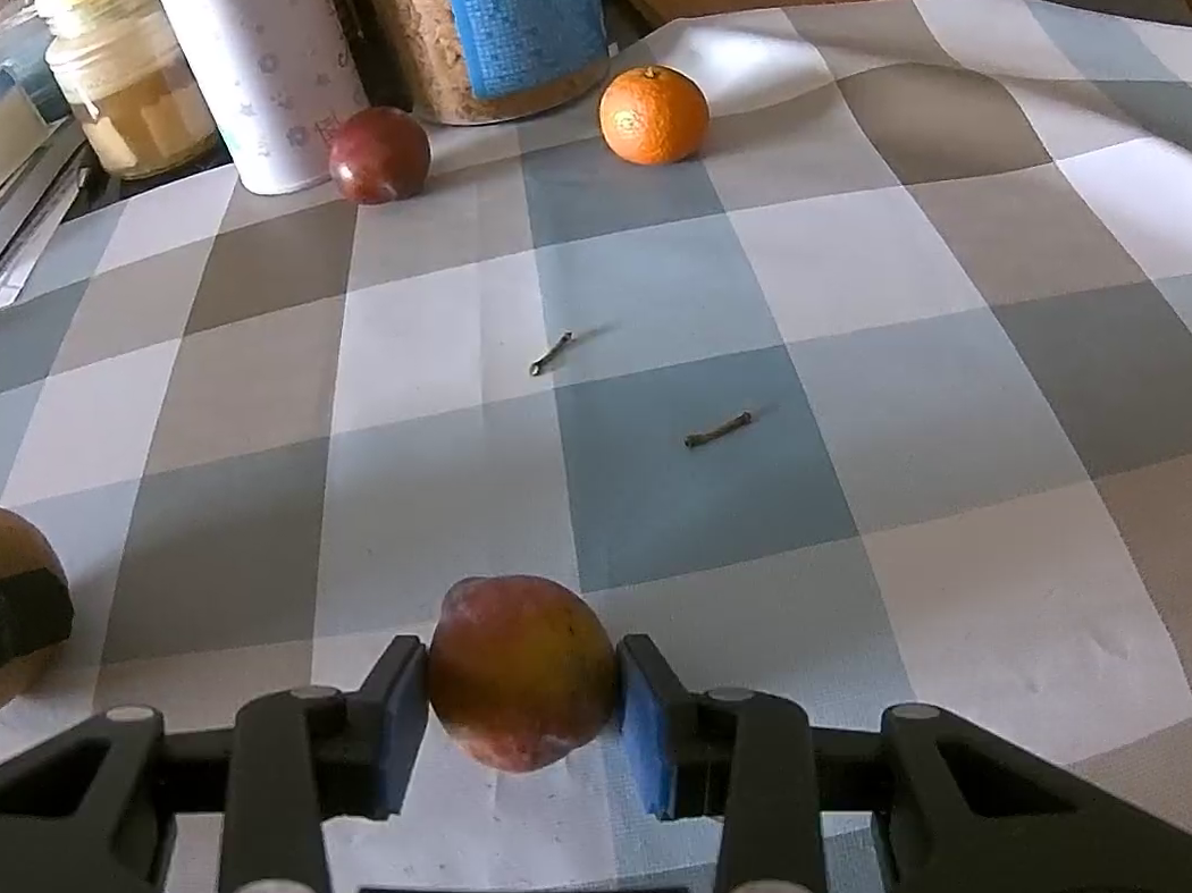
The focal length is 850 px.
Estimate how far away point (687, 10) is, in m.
0.340
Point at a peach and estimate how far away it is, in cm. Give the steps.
Position in the image: (521, 672)
Endpoints: (522, 574), (522, 773)
Apparent size = 773 − 574 = 199 px
Physical size ≈ 3.2 cm
Depth = focal length × physical size ÷ apparent size = 850 × 3.2 ÷ 199 = 13.7 cm
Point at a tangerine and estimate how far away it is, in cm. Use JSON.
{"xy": [652, 116], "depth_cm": 27.2}
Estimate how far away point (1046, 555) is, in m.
0.165
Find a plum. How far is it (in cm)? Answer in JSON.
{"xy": [379, 156], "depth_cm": 28.6}
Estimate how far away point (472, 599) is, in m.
0.134
